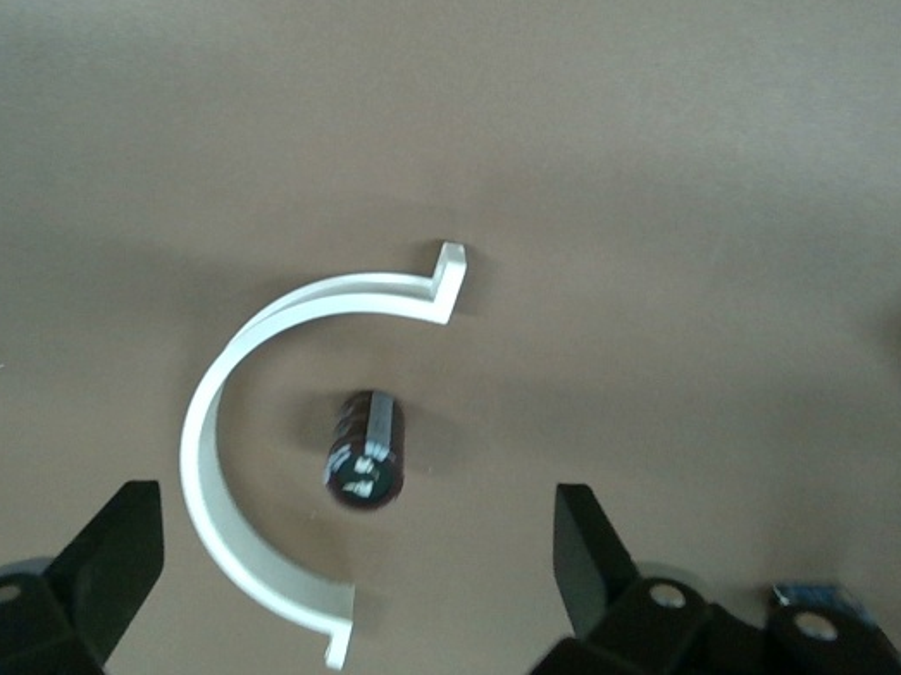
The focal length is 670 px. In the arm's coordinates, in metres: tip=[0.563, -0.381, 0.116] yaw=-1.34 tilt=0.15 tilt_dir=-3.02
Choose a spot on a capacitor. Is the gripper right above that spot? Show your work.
Capacitor: at (366, 455)
Where the gripper would land: (379, 350)
Error right in the picture ≈ -0.004 m
Error up in the picture ≈ -0.024 m
Picture right, in the arm's axes = (cos(yaw), sin(yaw)) = (cos(-1.34), sin(-1.34)) = (0.229, -0.973)
Picture up, in the arm's axes = (-sin(yaw), cos(yaw)) = (0.973, 0.229)
Move = error right × picture right + error up × picture up = -0.004 × (0.229, -0.973) + (-0.024) × (0.973, 0.229) = (-0.024, -0.002) m
Goal = tip + move = (0.563, -0.381) + (-0.024, -0.002) = (0.539, -0.383) m
Length of the move = √((-0.024)² + (-0.002)²) = 0.024 m
Lined up (within 0.02 m)? 0.024 ≥ 0.02, so no
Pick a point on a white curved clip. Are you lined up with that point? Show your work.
White curved clip: at (312, 601)
Where the gripper would land: (379, 350)
Error right in the picture ≈ -0.033 m
Error up in the picture ≈ -0.113 m
Picture right, in the arm's axes = (cos(yaw), sin(yaw)) = (cos(-1.34), sin(-1.34)) = (0.229, -0.973)
Picture up, in the arm's axes = (-sin(yaw), cos(yaw)) = (0.973, 0.229)
Move = error right × picture right + error up × picture up = -0.033 × (0.229, -0.973) + (-0.113) × (0.973, 0.229) = (-0.118, 0.006) m
Goal = tip + move = (0.563, -0.381) + (-0.118, 0.006) = (0.445, -0.375) m
Length of the move = √((-0.118)² + 0.006²) = 0.118 m
Lined up (within 0.02 m)? 0.118 ≥ 0.02, so no
